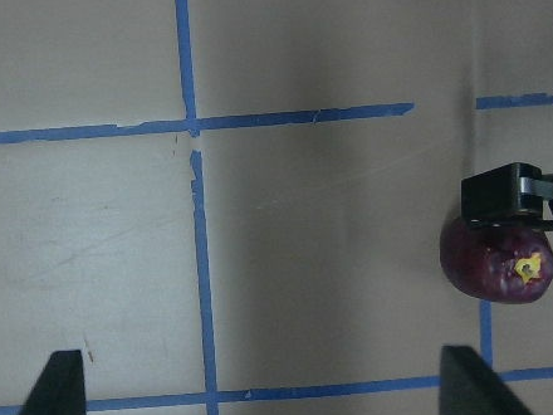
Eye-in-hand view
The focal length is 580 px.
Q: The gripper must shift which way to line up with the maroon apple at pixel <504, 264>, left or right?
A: right
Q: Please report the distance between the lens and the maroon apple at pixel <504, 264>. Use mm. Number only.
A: 428
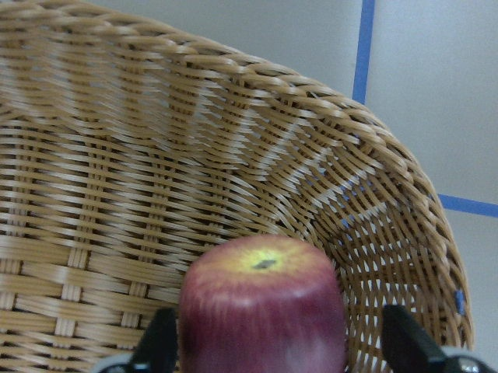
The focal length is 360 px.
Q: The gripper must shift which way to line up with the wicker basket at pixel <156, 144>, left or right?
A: left
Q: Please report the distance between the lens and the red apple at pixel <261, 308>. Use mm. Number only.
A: 163
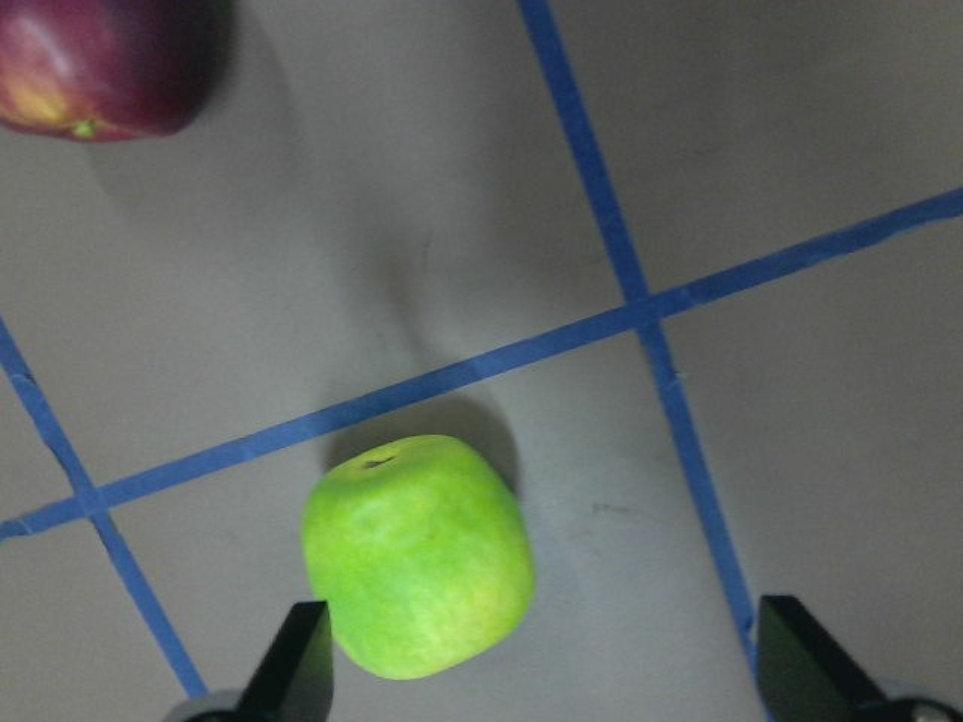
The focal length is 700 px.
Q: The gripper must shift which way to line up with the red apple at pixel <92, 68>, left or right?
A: left
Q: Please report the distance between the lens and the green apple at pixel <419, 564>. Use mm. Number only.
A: 213
